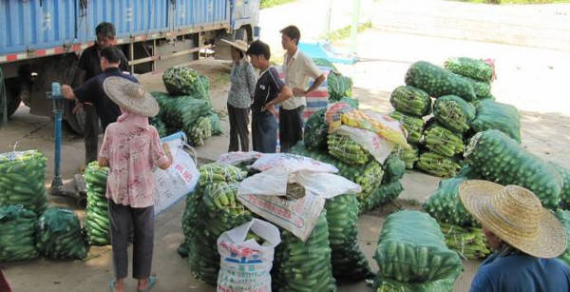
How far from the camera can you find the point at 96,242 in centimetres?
495

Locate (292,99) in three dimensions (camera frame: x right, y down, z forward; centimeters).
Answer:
(8, -51, 661)

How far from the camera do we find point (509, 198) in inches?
108

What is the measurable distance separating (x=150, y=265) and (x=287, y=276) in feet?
3.42

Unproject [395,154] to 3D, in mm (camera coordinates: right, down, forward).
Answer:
(1156, 89, 6348)

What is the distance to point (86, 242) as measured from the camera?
4.96 metres

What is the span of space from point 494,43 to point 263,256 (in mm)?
21570

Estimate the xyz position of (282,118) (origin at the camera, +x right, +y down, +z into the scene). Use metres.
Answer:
(-0.03, -0.31, 6.77)

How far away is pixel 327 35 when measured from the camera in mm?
19031

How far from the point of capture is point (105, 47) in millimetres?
5750

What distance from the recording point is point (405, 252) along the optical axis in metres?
3.74

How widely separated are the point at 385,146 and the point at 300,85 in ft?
4.55

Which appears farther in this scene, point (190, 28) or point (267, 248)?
point (190, 28)

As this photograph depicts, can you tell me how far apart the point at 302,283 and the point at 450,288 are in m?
0.98

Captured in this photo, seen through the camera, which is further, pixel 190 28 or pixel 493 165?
pixel 190 28

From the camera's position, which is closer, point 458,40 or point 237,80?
point 237,80

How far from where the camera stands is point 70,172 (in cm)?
687

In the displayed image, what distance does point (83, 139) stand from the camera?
8.27m

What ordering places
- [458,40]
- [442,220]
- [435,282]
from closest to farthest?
[435,282] < [442,220] < [458,40]

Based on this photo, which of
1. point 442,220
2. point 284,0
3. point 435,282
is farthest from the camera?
point 284,0

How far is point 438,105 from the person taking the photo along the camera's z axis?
7.30 m

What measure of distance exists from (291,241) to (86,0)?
572 centimetres

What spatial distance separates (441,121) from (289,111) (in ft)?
6.41
